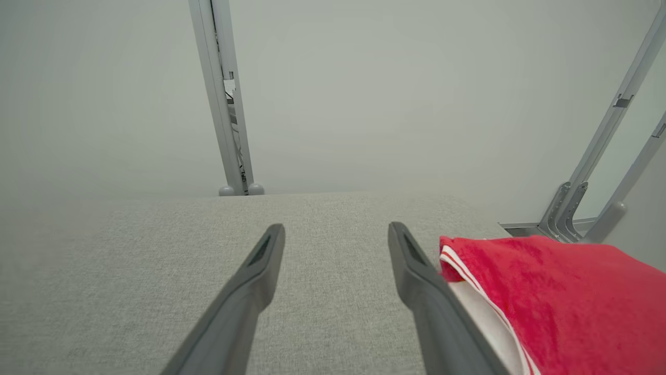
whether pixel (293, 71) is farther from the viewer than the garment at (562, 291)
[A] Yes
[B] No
A

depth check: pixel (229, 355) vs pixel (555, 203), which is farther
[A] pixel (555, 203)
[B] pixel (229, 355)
A

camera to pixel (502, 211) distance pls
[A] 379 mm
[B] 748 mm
B

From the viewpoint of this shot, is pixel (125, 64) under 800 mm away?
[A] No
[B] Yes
B

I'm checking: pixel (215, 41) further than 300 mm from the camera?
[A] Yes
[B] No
A

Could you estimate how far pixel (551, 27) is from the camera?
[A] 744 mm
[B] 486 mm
B

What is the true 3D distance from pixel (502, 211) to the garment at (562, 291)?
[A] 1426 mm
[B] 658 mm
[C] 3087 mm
B

